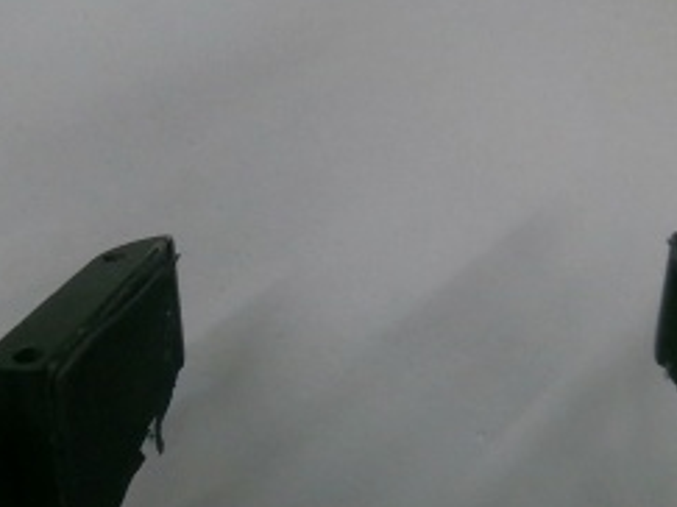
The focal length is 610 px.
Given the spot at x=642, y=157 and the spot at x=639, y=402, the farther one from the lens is the spot at x=642, y=157.
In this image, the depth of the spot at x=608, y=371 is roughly 0.119 metres.
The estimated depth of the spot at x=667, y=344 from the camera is 0.090 metres.
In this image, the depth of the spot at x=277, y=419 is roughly 0.116 metres.
